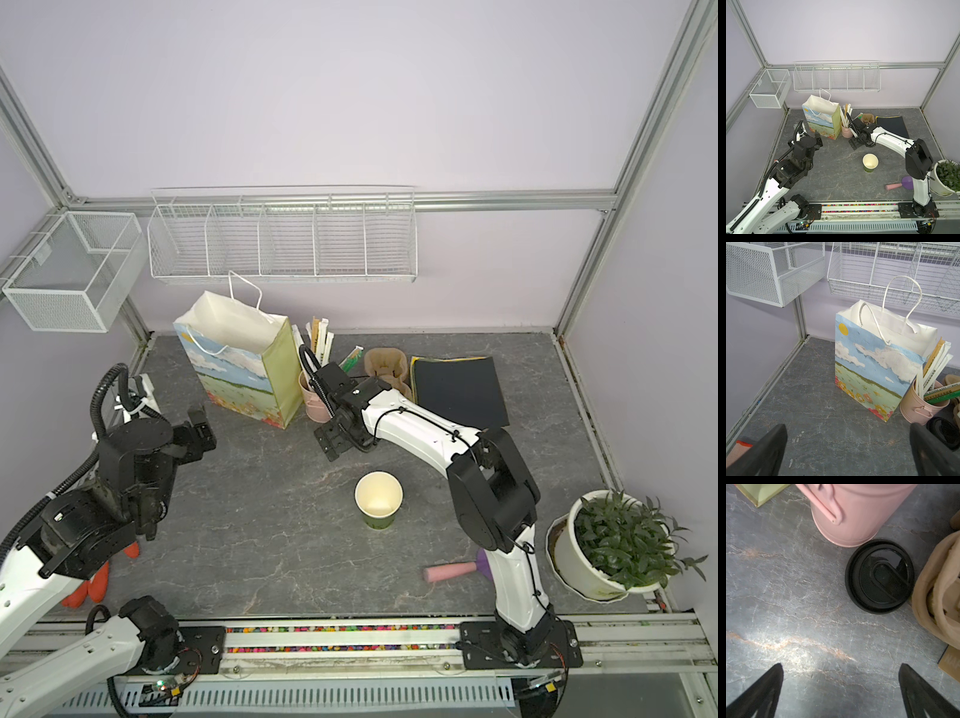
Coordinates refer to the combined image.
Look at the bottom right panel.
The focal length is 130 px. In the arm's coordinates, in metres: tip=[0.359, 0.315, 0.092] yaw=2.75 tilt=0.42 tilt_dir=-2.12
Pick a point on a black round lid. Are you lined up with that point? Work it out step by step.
Black round lid: at (879, 576)
Going straight down, the gripper lands at: (834, 633)
Offset right in the image: about 0.053 m
Offset up in the image: about 0.070 m
Image right, in the arm's axes = (cos(yaw), sin(yaw)) = (cos(2.75), sin(2.75)) = (-0.924, 0.382)
Image up, in the arm's axes = (-sin(yaw), cos(yaw)) = (-0.382, -0.924)
Move = offset right * image right + offset up * image up = 0.053 * (-0.924, 0.382) + 0.070 * (-0.382, -0.924) = (-0.076, -0.044) m
Goal = tip + move = (0.359, 0.315) + (-0.076, -0.044) = (0.283, 0.271) m
Distance to move = sqrt((-0.076)^2 + (-0.044)^2) = 0.088 m
Lined up (within 0.02 m)? 0.088 >= 0.02, so no
